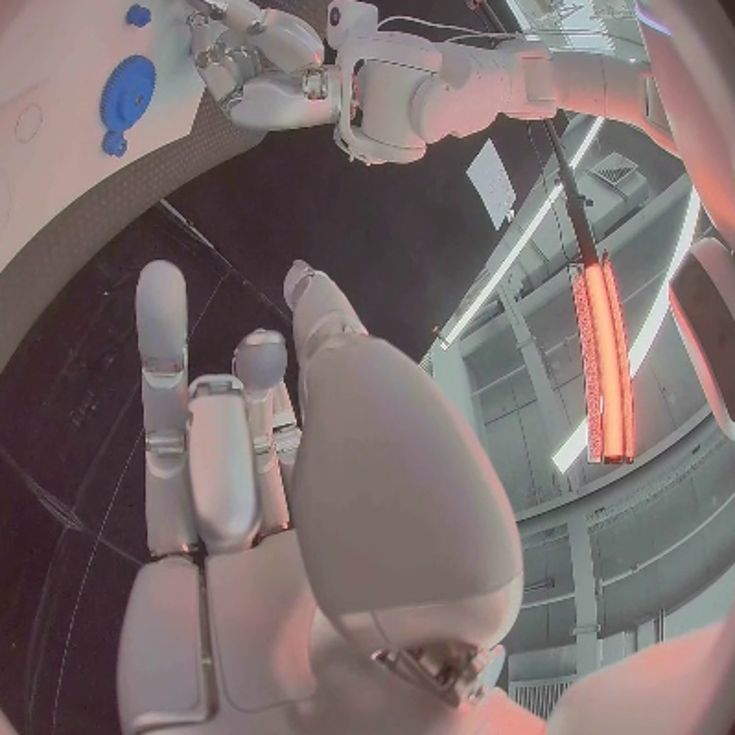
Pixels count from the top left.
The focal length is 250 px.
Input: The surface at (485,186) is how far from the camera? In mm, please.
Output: 1041 millimeters.
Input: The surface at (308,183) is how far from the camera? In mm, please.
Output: 837 millimeters.
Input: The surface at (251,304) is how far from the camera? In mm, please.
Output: 919 millimeters.
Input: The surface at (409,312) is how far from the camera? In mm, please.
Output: 1191 millimeters.
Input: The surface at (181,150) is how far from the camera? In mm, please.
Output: 255 millimeters.
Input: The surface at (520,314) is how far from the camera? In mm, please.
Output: 2502 millimeters.
